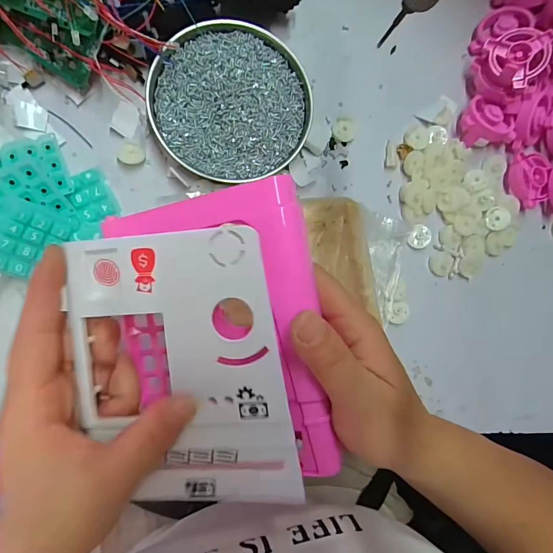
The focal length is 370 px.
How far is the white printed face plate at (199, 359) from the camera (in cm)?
19.1
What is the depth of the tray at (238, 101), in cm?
32.3
